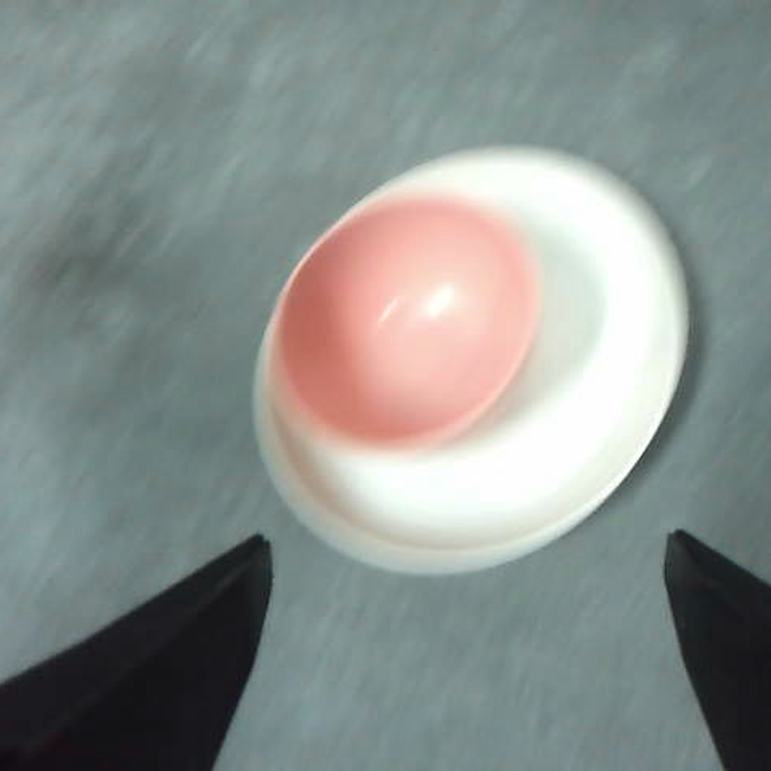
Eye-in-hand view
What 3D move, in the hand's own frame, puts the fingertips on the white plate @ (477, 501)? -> Right 4 mm, down 97 mm, forward 183 mm
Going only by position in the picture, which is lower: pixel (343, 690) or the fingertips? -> Pixel (343, 690)
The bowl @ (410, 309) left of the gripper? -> Yes
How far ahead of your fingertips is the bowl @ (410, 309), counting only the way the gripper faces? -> 266 mm
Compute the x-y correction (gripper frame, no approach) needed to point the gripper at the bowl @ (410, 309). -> Left 30 mm, down 29 mm
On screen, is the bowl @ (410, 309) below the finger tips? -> No
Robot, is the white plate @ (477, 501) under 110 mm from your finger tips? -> No
